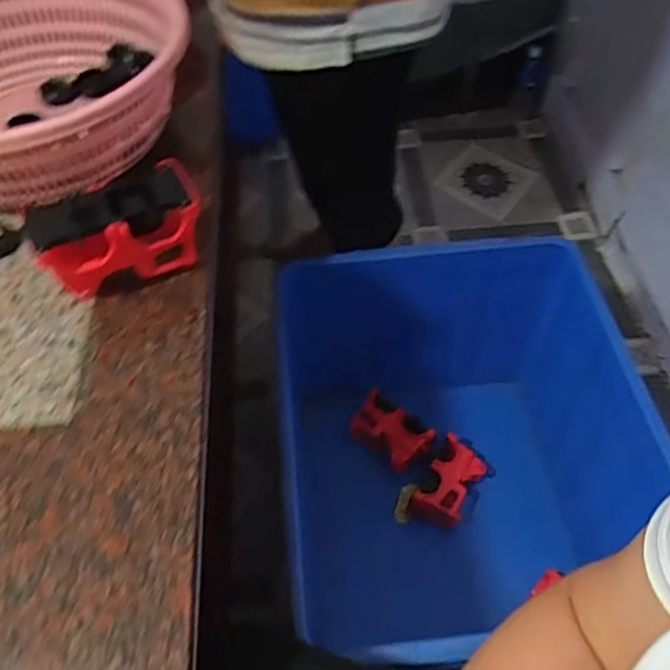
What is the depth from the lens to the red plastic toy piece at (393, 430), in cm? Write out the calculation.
Opposite edges: (359, 409), (424, 454)
True size parallel to the image plane ~ 14.8 cm
Apparent size = sqrt((424 - 359)**2 + (454 - 409)**2) = 79 px
Focal length ~ 640 px
Distance from the camera = focal length * true size / apparent size = 640 * 14.8 / 79 = 119.9 cm
